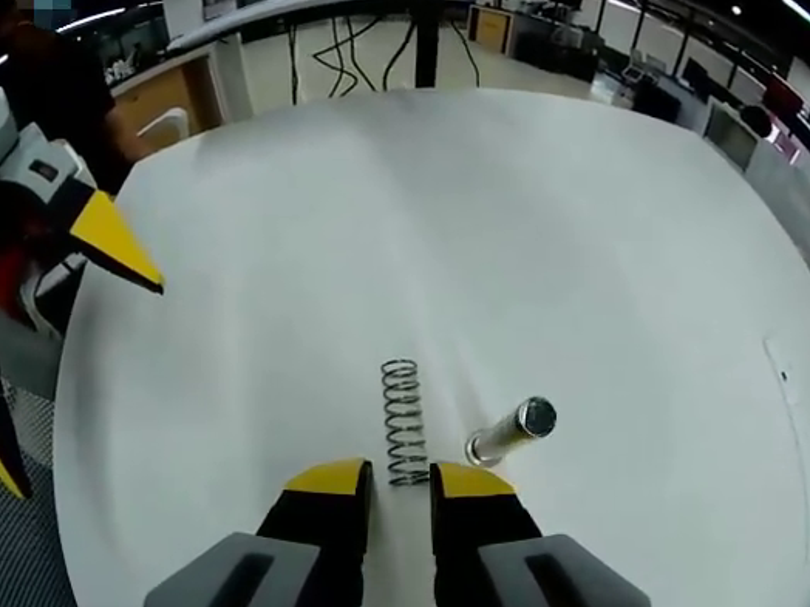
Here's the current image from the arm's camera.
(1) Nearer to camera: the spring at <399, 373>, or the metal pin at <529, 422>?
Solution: the metal pin
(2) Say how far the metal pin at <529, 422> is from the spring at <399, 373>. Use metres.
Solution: 0.077 m
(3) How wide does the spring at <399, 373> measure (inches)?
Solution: 0.6 in
